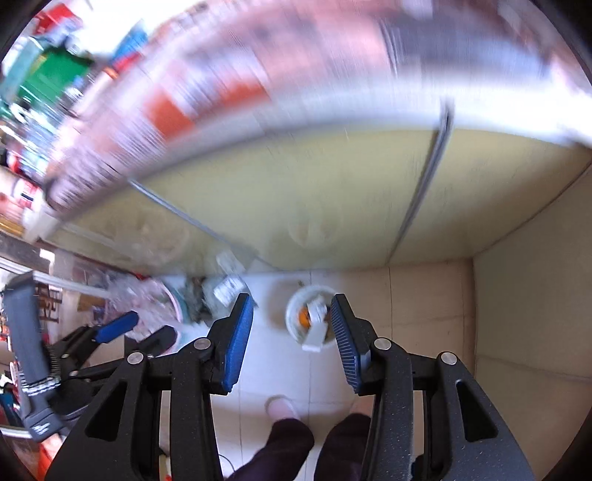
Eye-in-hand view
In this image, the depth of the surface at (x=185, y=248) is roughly 43 centimeters.
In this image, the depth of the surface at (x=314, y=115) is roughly 10 centimeters.
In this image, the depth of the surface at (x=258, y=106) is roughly 10 centimeters.
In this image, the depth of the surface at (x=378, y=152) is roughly 15 centimeters.
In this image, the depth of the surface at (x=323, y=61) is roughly 7 centimeters.
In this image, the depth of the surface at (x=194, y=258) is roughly 52 centimeters.
